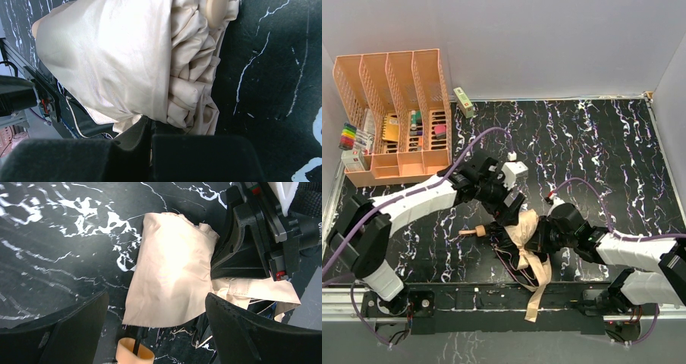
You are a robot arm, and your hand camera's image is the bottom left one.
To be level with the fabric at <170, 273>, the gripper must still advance 23 millimeters.
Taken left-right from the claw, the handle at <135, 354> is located 25 millimeters to the left.
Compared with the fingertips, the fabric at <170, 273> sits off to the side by 15 millimeters to the right.
